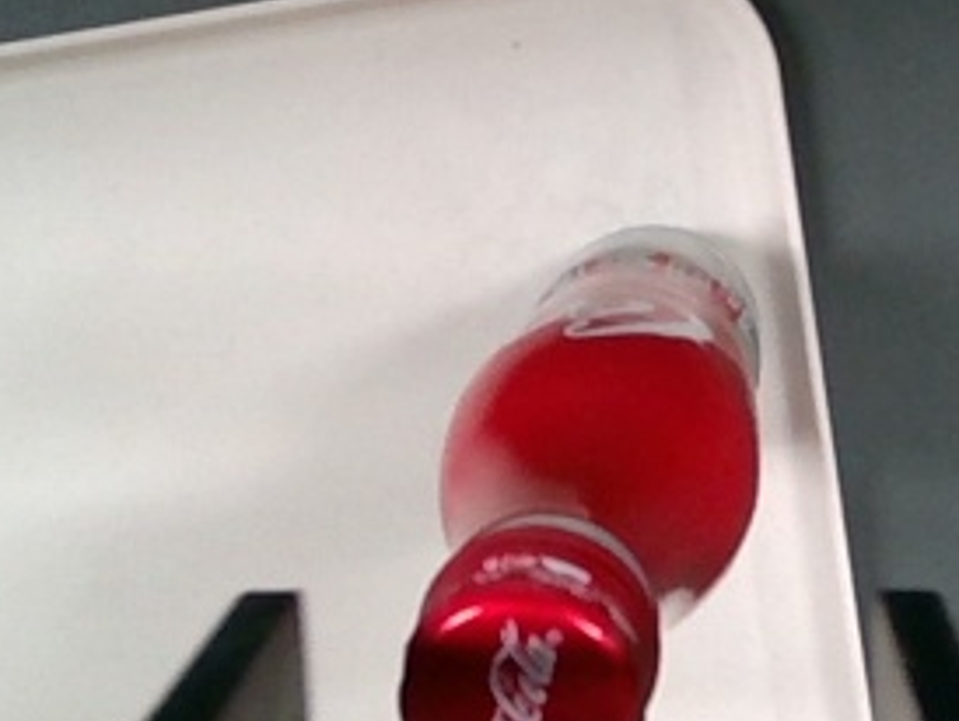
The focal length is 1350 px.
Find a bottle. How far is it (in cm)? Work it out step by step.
Position in the image: (596, 477)
Edges: (443, 494), (735, 547)
Size in the image = sqrt((735 - 443)^2 + (547 - 494)^2) = 297 px
True size ≈ 4.3 cm
Distance from the camera = focal length * true size / size in the image = 1350 * 4.3 / 297 = 19.5 cm
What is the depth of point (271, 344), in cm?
32.5
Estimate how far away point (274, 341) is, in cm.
32.4
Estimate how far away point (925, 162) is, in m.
0.31
